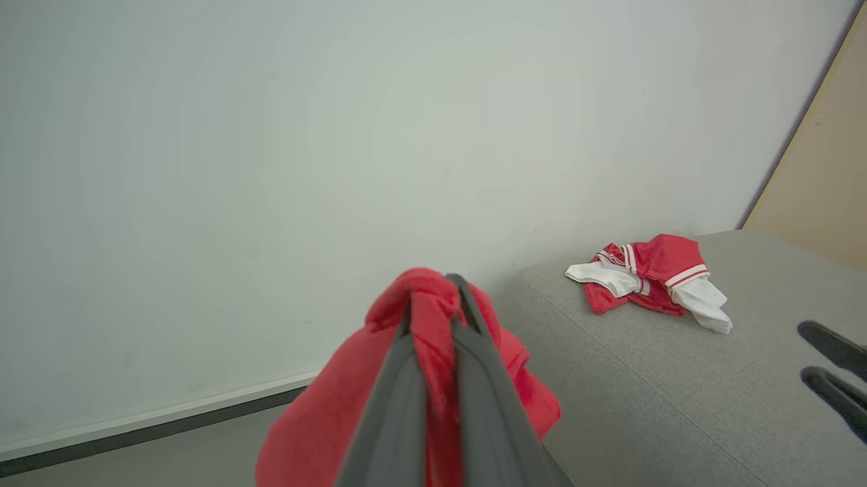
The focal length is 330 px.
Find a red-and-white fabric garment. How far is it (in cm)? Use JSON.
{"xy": [651, 272], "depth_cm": 52.3}
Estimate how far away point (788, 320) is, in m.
0.525
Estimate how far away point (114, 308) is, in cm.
46.6
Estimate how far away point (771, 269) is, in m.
0.679
